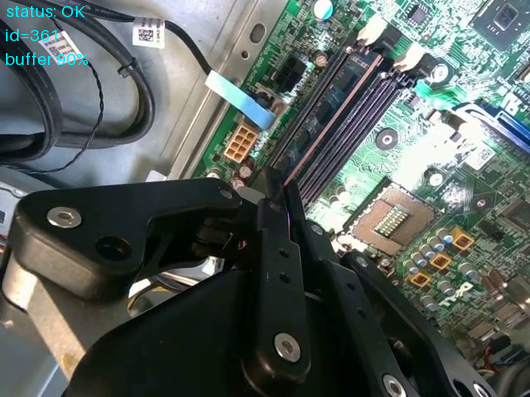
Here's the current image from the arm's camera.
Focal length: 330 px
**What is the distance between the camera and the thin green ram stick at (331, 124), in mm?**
Looks like 165 millimetres.

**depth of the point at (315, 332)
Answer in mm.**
I'd say 78 millimetres.

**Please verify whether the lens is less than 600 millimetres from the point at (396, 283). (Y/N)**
Y

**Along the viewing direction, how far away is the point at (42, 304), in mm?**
It's 65 millimetres away.

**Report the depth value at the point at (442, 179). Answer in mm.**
Roughly 187 millimetres from the viewpoint.

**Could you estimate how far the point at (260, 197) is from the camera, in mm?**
The point at (260, 197) sits about 133 millimetres away.

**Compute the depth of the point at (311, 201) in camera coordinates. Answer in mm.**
Somewhere near 188 millimetres.

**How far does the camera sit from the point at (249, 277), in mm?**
It's roughly 87 millimetres from the lens.

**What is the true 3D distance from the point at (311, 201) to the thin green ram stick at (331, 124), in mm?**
Around 46 millimetres, point to point.

